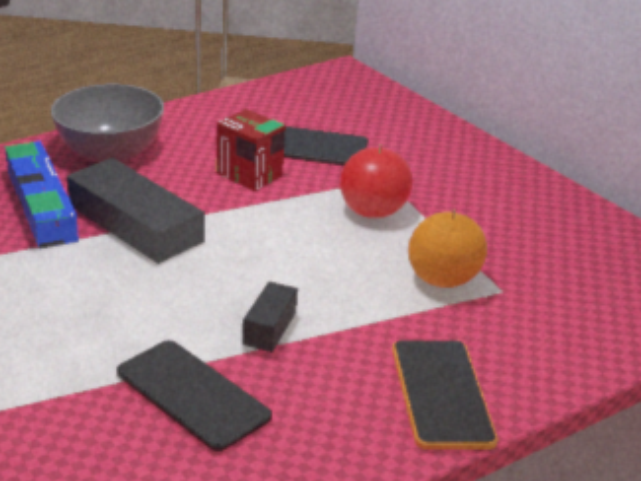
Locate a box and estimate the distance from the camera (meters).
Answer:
(42, 196), 1.096 meters

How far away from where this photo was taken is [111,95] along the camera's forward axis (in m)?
1.295

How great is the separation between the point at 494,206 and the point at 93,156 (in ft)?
1.541

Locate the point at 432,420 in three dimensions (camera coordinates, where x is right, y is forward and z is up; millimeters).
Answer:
(96, 872, -154)

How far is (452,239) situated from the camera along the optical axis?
1015 mm

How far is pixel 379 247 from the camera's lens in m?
1.115

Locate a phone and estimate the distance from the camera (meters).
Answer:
(194, 395), 0.875 meters

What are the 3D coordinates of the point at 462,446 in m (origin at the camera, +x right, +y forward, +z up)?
(0.119, 0.852, -0.172)

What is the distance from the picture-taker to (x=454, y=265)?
1.016 meters

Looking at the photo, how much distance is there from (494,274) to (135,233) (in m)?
0.377

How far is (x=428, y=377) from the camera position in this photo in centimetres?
92.1

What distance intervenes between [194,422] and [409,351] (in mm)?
221

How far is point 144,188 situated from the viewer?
1.115m

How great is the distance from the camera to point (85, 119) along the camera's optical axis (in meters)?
1.286

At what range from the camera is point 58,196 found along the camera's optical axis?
43.23 inches
